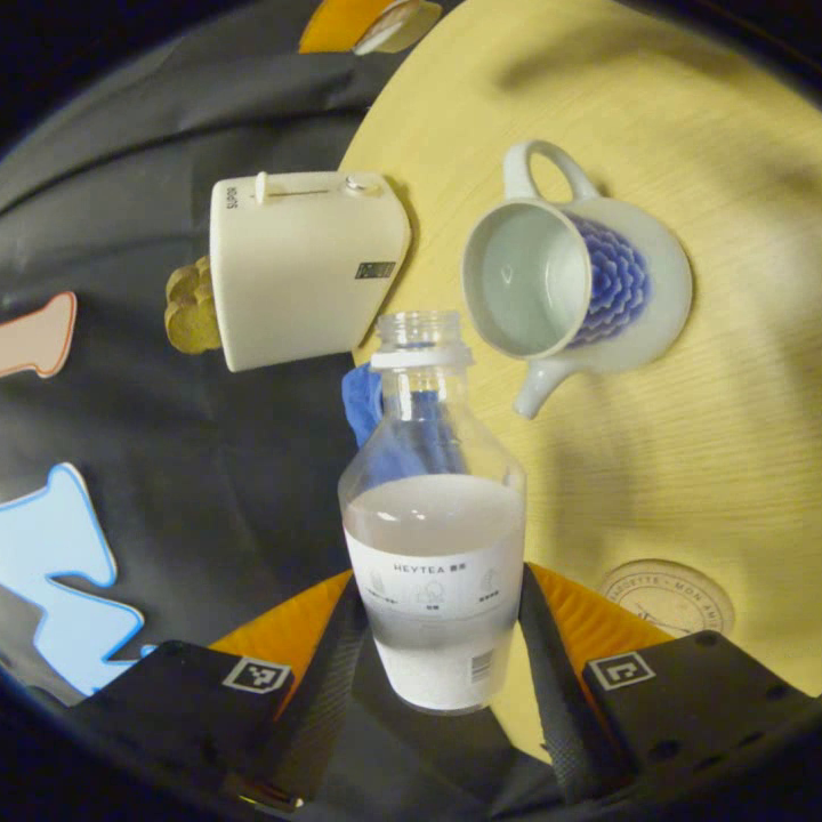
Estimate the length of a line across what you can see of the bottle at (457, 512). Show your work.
Physical span ~ 5.4 cm
Opposite edges: (343, 512), (524, 512)
Apparent span = 524 - 343 = 181 px
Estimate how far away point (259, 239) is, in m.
0.206
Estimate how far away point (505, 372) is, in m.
0.250
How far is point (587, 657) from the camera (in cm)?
7.0
